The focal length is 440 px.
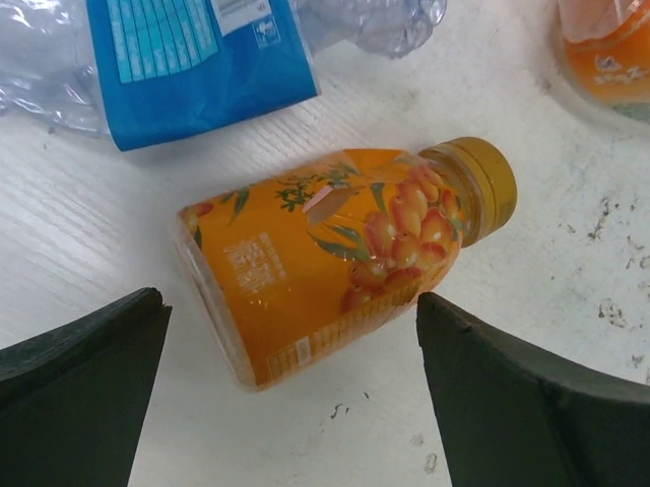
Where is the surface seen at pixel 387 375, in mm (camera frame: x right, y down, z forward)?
(30, 63, 211)

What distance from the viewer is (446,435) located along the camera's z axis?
0.12 metres

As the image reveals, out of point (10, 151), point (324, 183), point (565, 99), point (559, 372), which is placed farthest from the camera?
point (565, 99)

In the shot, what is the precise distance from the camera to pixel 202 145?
17.1 cm

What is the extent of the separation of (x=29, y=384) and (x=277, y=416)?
0.465ft

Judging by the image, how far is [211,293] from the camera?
10.5cm

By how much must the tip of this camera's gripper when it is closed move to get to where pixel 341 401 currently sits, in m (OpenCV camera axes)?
(0.020, 0.056, 0.059)

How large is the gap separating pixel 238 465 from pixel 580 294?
0.622 ft

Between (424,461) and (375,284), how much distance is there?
151 millimetres

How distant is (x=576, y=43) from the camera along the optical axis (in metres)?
0.17

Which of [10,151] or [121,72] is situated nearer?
[121,72]

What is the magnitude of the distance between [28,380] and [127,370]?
4.1 cm

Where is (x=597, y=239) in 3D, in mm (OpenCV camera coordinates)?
(136, -2, 225)

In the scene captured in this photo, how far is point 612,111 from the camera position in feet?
0.70

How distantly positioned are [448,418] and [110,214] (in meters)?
0.14

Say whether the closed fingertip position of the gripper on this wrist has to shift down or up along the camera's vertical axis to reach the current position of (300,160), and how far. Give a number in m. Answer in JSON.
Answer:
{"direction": "up", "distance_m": 0.053}

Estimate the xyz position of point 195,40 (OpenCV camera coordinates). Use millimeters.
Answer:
(-39, -61, 129)

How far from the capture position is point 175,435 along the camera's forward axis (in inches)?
7.54

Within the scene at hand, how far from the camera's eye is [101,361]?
0.10 metres

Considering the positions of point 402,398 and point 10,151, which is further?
point 402,398

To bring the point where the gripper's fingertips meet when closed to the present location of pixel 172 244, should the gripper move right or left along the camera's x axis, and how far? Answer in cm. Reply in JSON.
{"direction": "left", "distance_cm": 5.0}

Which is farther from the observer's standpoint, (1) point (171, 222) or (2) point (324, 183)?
(1) point (171, 222)

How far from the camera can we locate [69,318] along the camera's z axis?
17.1cm

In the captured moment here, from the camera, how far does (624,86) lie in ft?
0.57

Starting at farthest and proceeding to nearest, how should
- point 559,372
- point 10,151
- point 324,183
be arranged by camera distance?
point 10,151, point 324,183, point 559,372

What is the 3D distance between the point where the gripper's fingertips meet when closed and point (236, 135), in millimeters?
70
